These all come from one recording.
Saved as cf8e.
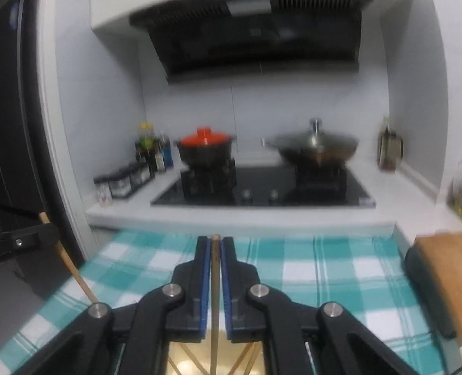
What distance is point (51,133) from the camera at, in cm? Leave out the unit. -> 59.9
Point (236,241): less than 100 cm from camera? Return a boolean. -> true
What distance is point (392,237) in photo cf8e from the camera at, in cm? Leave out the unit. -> 55.2
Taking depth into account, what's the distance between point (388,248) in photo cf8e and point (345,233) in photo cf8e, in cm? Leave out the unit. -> 13.4
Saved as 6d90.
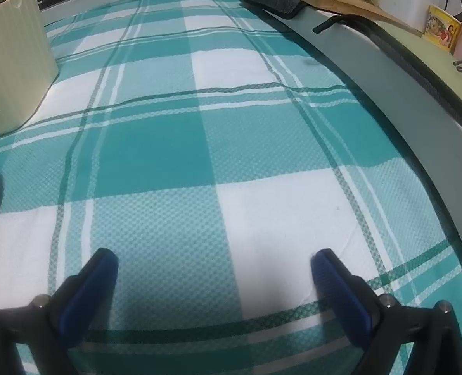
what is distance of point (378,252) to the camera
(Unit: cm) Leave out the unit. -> 11.5
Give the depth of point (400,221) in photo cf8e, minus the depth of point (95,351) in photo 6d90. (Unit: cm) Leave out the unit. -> 46.8
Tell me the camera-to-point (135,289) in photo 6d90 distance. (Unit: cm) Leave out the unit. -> 9.8
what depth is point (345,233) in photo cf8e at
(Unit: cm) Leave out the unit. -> 59.0
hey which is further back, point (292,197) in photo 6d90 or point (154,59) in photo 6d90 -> point (154,59) in photo 6d90
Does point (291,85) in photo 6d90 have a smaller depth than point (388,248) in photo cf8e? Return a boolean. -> true
